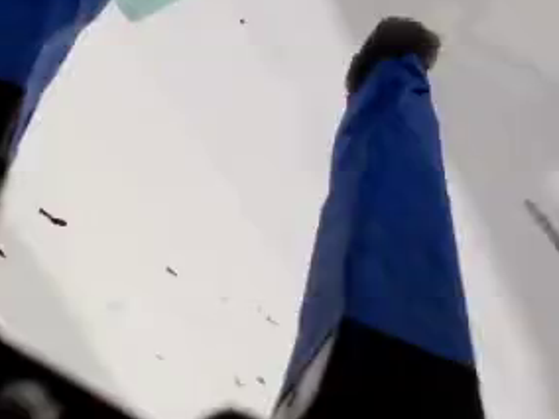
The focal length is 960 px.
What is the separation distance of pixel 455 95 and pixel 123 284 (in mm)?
135

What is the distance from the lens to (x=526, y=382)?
0.762ft

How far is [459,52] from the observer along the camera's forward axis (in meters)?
0.200

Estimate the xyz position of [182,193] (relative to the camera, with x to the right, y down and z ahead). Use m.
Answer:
(-0.027, -0.004, 0.268)

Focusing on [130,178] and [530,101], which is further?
[130,178]

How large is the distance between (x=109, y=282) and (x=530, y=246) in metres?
0.140

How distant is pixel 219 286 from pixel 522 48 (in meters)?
0.120

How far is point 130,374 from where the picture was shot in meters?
0.318

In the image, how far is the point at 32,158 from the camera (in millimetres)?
297

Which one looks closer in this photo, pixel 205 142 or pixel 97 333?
pixel 205 142

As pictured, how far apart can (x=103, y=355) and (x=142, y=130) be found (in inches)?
3.55

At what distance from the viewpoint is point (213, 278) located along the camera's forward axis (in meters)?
0.277

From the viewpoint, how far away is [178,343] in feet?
0.977

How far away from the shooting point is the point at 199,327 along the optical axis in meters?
0.290

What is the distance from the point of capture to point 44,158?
0.965 feet

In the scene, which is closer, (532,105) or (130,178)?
(532,105)

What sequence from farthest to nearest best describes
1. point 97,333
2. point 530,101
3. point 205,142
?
point 97,333 → point 205,142 → point 530,101

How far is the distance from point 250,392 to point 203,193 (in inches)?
2.55

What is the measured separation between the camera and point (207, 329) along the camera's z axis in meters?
0.288

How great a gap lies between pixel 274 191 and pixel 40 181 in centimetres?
8.8

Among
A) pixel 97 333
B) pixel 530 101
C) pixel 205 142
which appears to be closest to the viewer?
pixel 530 101

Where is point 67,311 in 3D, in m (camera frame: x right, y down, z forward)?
(-0.067, 0.032, 0.322)

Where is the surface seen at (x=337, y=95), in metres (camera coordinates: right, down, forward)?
(0.013, -0.027, 0.223)
